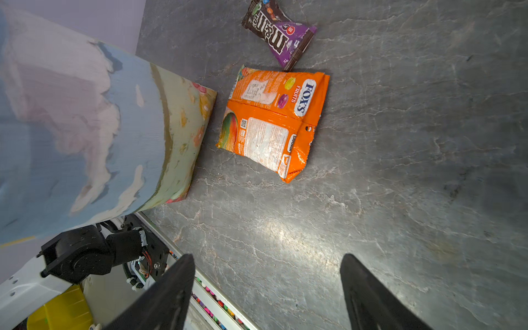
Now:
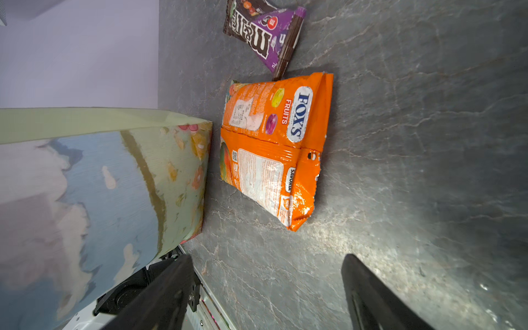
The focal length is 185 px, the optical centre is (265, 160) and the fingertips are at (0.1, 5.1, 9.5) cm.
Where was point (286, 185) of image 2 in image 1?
[288, 146]
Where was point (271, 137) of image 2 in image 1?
[281, 110]
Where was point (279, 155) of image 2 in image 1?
[286, 124]
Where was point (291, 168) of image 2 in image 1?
[294, 134]
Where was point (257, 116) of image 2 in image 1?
[271, 94]
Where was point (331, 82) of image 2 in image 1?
[327, 81]
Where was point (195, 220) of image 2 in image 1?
[187, 179]
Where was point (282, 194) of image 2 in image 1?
[284, 153]
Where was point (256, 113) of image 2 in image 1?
[270, 92]
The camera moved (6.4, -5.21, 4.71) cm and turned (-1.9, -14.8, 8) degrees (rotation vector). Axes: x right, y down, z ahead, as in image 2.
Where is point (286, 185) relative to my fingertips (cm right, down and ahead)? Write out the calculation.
Match in image 1: (288, 146)
Lens distortion: small
Without the rotation = (288, 146) rotated by (1.9, 14.8, -8) degrees = (336, 132)
Parallax in y = 132 − 185 = -53 px
Pixels from centre = 132 − 160 = -28 px
Depth = (focal length × move down − pixels from centre × move ahead) / parallax = (185 × (-5.21) − (-28) × 4.71) / (-53) = (-963.85 − (-131.88)) / (-53) = -831.97 / (-53) = 15.7 cm
Right of the camera ≈ 1.8 cm
Down from the camera ≈ 1.9 cm
From the fingertips = (right, down, depth) − fingertips = (1.8, 1.9, 15.7) − (0.1, 5.1, 9.5) = (1.7, -3.2, 6.2) cm
If I closed now, would that point be between the fingertips? no
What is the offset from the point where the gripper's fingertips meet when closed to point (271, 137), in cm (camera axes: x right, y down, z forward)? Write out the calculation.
Match in image 1: (281, 110)
Lens distortion: small
Without the rotation = (281, 110) rotated by (1.9, 14.8, -8) degrees = (323, 95)
Parallax in x = 323 − 271 = 52 px
Pixels from centre = 323 − 265 = 58 px
Depth = (focal length × move right − pixels from centre × move ahead) / parallax = (185 × 6.4 − 58 × 4.71) / 52 = (1184 − 273.18) / 52 = 910.82 / 52 = 17.5 cm
Right of the camera ≈ 0.5 cm
Down from the camera ≈ -2.0 cm
From the fingertips = (right, down, depth) − fingertips = (0.5, -2.0, 17.5) − (0.1, 5.1, 9.5) = (0.4, -7.1, 8.0) cm
If I closed now, would that point be between the fingertips? no
